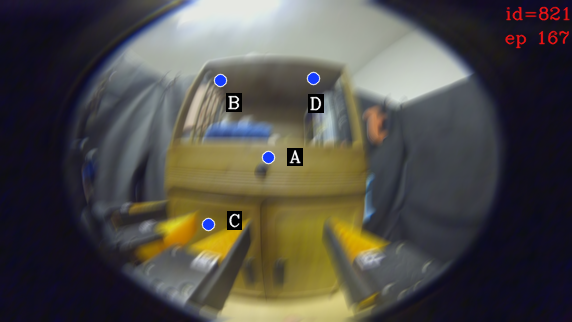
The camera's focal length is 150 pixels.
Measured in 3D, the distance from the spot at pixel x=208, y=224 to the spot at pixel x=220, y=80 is 817 mm.
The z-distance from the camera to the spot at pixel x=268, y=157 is 347 mm.
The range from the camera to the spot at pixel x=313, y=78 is 635 mm.
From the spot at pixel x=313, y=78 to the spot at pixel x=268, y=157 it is 612 mm.
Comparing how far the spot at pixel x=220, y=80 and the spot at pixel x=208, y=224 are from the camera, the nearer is the spot at pixel x=208, y=224.
